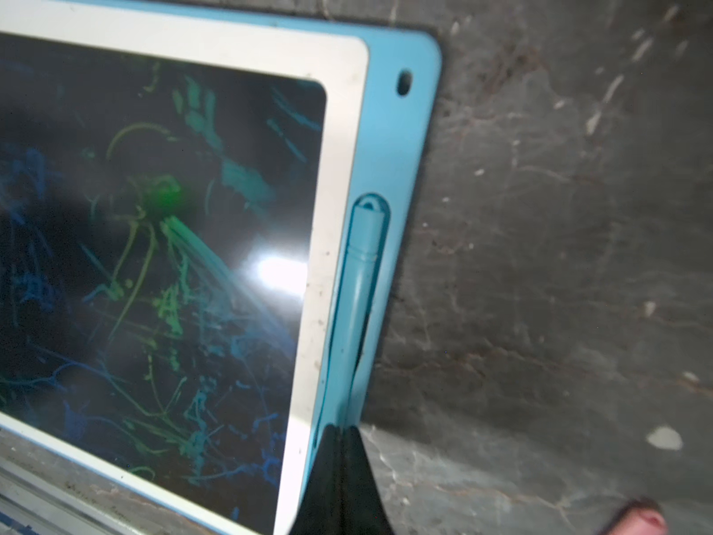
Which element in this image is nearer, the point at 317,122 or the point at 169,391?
the point at 317,122

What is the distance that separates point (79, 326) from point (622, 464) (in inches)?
7.72

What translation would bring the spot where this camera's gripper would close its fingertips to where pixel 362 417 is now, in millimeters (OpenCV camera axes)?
(3, -2, 10)

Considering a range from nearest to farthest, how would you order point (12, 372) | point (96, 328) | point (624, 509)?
point (624, 509), point (96, 328), point (12, 372)

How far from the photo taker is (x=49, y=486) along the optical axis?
17.6 centimetres

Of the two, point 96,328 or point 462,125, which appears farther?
point 96,328

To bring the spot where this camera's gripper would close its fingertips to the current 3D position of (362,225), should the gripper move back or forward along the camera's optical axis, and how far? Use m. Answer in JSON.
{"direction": "back", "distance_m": 0.017}

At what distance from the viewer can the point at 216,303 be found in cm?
10.0

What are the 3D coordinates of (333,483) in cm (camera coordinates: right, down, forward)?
(-0.6, 4.7, 6.9)

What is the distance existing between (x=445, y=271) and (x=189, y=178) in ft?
0.258

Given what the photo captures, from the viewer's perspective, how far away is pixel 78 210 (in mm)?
102

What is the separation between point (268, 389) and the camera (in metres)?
0.107

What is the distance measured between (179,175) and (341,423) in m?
0.090

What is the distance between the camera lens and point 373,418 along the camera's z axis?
10.4 cm

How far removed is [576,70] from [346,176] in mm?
53

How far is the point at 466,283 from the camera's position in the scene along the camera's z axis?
3.23 inches

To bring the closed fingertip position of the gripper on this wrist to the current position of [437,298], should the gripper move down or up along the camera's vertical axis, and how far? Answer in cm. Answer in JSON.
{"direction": "up", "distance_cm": 4.3}

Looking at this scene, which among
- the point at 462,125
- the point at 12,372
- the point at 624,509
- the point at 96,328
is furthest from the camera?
the point at 12,372

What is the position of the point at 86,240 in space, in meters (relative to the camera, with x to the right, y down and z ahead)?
(-0.097, -0.009, 0.106)

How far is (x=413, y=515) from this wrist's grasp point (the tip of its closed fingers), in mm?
46

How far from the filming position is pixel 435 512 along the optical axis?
0.361 feet

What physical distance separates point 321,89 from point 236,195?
0.036 m

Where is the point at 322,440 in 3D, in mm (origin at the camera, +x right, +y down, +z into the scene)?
(-10, 46, 85)

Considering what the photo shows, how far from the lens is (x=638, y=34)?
0.197 feet

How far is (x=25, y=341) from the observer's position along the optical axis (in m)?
0.133

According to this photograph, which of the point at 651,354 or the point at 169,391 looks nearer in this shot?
the point at 651,354

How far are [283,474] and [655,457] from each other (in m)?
0.120
